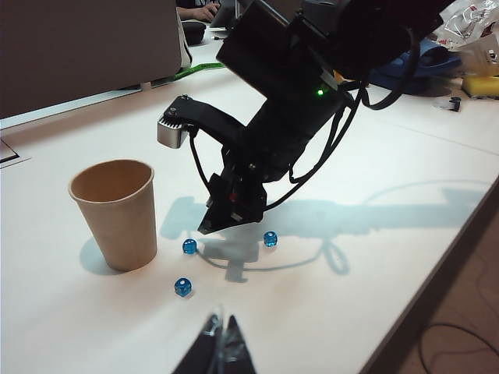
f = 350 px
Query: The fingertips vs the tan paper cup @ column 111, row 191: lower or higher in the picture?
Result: lower
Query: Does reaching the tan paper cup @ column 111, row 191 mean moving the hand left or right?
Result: left
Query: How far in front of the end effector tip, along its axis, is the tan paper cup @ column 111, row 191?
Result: 25.0 centimetres
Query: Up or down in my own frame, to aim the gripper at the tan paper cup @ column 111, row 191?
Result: down
